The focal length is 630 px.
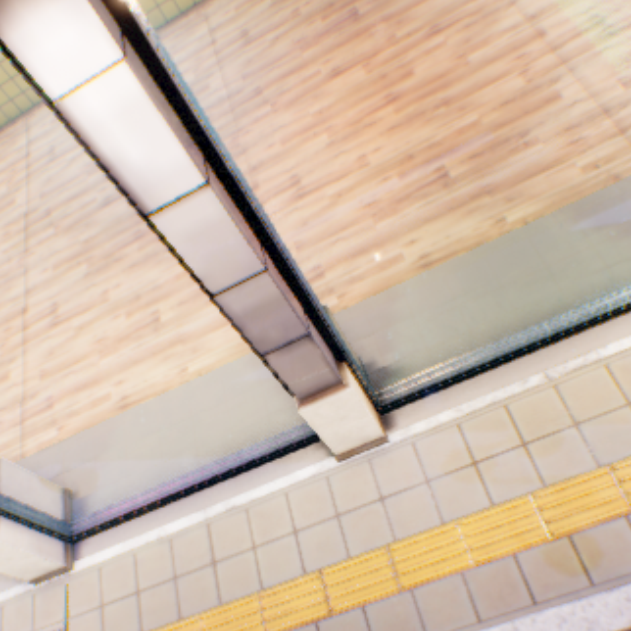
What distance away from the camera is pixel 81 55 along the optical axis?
229 cm

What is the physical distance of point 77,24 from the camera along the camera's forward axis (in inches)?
87.5

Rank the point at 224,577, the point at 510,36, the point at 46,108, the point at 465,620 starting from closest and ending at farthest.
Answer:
the point at 465,620 → the point at 224,577 → the point at 510,36 → the point at 46,108

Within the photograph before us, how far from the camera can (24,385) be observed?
6552mm

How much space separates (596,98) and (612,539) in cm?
380

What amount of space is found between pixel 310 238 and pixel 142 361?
78.9 inches

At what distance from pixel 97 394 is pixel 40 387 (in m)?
0.84

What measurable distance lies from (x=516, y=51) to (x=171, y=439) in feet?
15.8

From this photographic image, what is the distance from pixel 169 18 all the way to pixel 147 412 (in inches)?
250

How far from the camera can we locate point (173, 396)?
564 cm

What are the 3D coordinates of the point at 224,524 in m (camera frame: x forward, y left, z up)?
(4.66, 0.71, -1.65)

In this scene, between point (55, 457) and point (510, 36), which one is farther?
point (510, 36)

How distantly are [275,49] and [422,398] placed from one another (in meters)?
5.31

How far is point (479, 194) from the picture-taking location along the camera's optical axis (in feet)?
18.6

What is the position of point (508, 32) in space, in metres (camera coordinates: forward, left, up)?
(6.74, -1.83, 2.60)

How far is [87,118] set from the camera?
8.00 feet

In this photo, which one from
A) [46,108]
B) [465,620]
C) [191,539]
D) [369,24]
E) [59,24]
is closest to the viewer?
[59,24]

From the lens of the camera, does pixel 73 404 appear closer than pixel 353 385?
No

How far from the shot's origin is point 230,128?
7.71 meters

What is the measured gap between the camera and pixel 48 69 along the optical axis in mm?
2290

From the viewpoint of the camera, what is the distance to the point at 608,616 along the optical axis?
339 centimetres

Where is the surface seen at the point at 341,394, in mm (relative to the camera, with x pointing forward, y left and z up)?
(4005, -166, -540)

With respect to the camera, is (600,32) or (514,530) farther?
(600,32)
